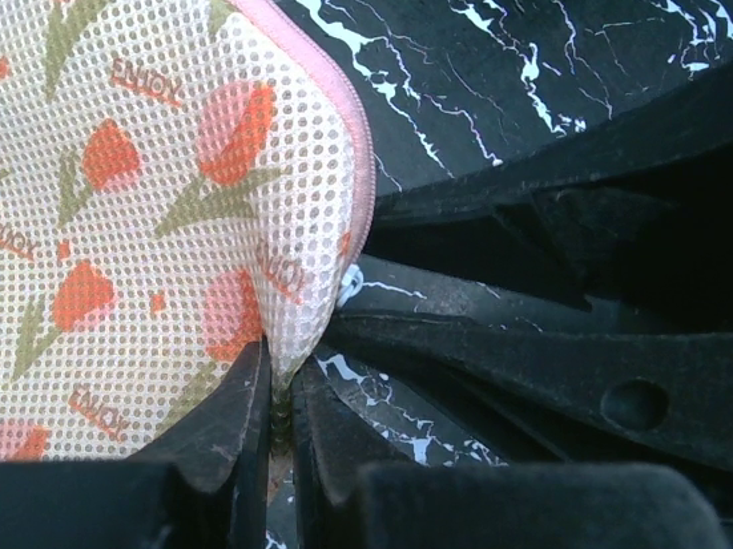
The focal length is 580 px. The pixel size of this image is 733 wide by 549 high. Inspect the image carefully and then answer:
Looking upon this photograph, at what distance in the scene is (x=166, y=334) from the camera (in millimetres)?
150

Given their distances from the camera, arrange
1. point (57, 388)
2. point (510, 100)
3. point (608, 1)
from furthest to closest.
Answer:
point (608, 1), point (510, 100), point (57, 388)

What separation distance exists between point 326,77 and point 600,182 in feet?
0.20

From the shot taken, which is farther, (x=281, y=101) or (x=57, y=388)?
(x=57, y=388)

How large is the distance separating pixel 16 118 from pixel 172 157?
5.3cm

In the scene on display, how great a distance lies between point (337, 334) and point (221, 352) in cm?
3.2

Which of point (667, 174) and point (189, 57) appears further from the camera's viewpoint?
point (189, 57)

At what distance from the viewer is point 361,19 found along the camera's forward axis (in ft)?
0.96

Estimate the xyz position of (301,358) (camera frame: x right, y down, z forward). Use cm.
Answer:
(-1.5, 1.9, 12.6)

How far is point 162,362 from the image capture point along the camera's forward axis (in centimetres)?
15.0

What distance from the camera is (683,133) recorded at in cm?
10.3

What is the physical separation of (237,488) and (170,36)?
0.373 feet

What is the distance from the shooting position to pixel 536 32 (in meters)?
0.32

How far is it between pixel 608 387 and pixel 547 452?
0.090 feet

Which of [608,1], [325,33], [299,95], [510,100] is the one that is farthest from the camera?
[608,1]

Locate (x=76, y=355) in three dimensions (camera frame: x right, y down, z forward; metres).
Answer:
(-0.083, 0.023, 0.154)

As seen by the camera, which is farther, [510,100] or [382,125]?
[510,100]

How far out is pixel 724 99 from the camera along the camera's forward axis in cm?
10.0

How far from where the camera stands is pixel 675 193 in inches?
4.16

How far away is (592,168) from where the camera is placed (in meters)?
0.11

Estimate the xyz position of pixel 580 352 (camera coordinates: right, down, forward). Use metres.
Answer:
(0.035, 0.013, 0.101)

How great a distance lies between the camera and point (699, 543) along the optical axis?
0.107 ft
